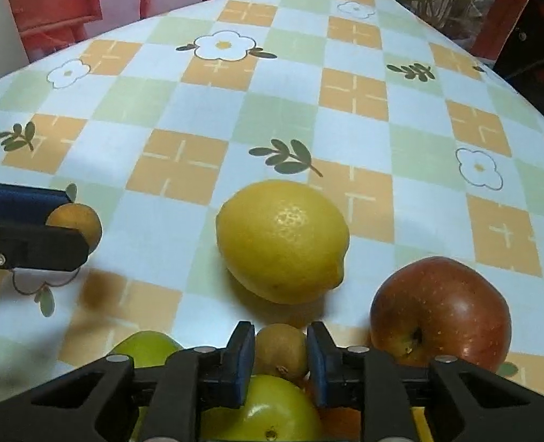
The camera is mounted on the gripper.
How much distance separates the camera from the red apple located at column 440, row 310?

14.2 cm

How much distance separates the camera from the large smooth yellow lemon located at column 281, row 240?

16.4 cm

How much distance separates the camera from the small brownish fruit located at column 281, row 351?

14.5 cm

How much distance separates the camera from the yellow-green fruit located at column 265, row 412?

11.6 cm

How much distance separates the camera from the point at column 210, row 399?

9.3 cm

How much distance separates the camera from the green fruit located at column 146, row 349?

13.7 cm

